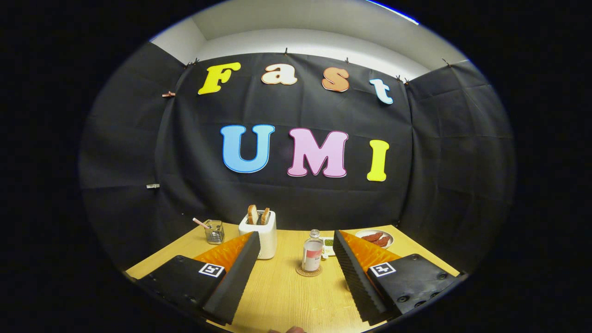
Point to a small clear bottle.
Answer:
(313, 252)

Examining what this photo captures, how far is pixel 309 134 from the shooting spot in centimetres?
86.4

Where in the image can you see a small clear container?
(215, 231)

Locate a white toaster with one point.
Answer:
(261, 233)

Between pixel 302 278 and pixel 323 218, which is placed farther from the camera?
pixel 323 218

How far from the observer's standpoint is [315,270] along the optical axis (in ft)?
1.330

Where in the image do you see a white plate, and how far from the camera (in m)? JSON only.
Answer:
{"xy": [375, 239], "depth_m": 0.607}

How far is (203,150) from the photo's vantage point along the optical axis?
0.771 m

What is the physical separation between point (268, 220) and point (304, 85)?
947 mm

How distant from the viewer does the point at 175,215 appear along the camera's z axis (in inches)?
28.98

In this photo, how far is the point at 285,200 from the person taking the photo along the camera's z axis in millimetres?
853

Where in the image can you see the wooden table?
(287,296)

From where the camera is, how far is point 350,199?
911 millimetres

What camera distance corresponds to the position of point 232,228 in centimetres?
72.3

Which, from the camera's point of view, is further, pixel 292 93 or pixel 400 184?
pixel 400 184

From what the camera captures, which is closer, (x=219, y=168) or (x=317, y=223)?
(x=219, y=168)

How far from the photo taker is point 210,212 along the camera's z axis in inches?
30.99

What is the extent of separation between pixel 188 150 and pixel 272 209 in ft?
2.239

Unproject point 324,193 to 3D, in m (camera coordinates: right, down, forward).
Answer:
(0.148, 0.139, 0.883)

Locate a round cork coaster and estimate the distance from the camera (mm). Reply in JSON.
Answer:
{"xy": [309, 270], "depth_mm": 401}

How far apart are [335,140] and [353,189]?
14.57 inches

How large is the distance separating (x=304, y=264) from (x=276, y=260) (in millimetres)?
134

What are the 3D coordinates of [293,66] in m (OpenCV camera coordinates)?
(-0.041, -0.883, 0.842)
